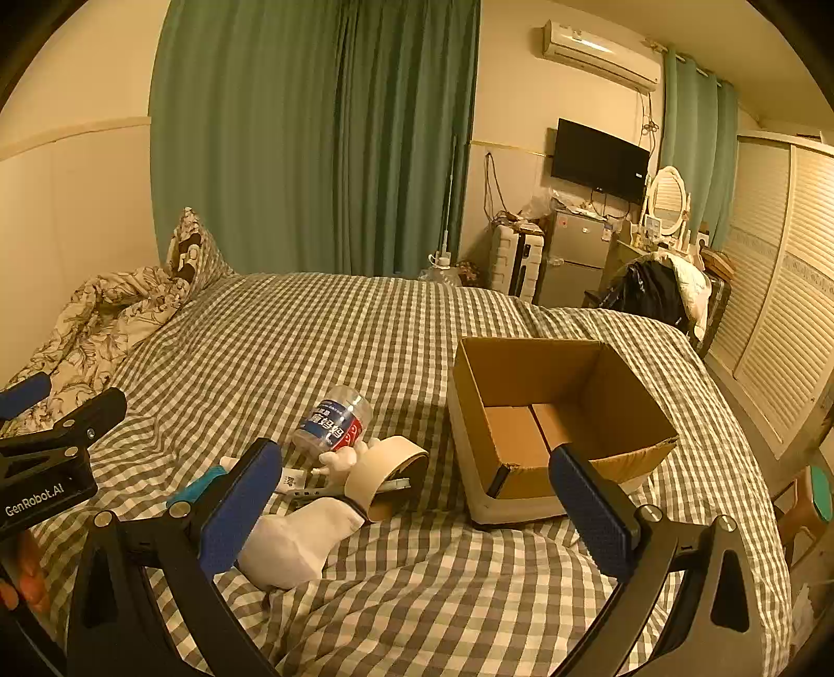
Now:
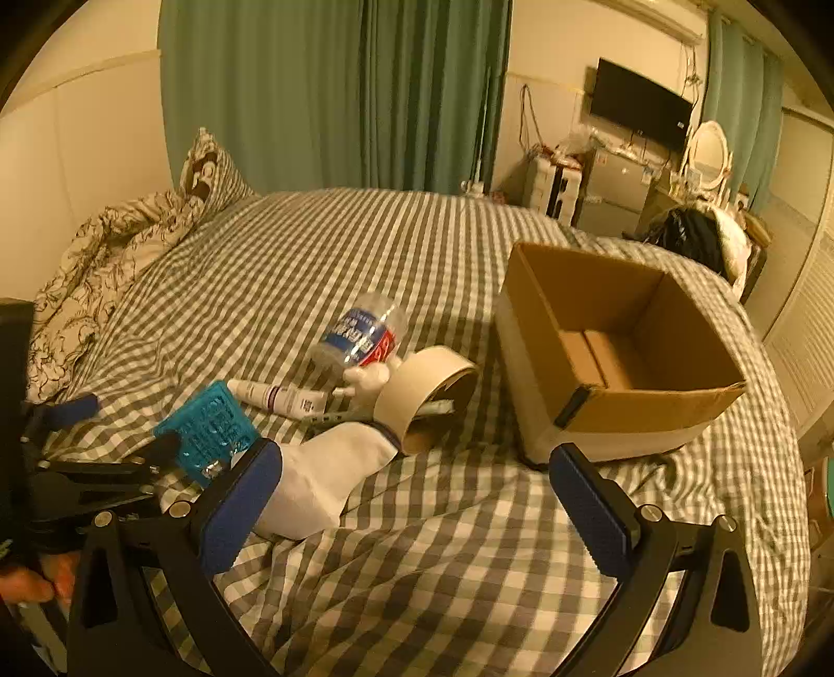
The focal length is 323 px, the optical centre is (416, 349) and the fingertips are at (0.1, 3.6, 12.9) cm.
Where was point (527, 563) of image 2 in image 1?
[460, 597]
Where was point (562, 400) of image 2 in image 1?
[490, 477]
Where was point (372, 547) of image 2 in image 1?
[347, 590]
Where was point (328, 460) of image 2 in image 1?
[309, 527]
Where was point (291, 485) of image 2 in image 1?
[282, 547]
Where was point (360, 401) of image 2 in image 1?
[333, 479]
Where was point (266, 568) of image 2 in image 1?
[265, 609]
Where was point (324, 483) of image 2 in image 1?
[307, 545]
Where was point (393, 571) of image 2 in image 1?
[362, 605]
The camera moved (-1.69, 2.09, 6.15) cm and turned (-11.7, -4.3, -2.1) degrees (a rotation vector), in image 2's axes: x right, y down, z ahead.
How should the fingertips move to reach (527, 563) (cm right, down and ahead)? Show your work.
Match in image 1: (460, 597)
Lens distortion: too large to triangulate
Estimated depth ≈ 12.3 cm
Right of the camera ≈ 5.3 cm
Down from the camera ≈ 10.3 cm
Offset = (right, down, depth) - fingertips = (5.3, 10.3, 12.3) - (0.1, 3.6, 12.9) = (5.2, 6.7, -0.6) cm
Is that point where the fingertips would close? no
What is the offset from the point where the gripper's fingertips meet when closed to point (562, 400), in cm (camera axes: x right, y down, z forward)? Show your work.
Match in image 1: (490, 477)
Lens distortion: too large to triangulate
Estimated depth ≈ 18.2 cm
Right of the camera ≈ 9.0 cm
Down from the camera ≈ 3.1 cm
Offset = (right, down, depth) - fingertips = (9.0, 3.1, 18.2) - (0.1, 3.6, 12.9) = (8.9, -0.5, 5.3) cm
Is that point where the fingertips would close? no
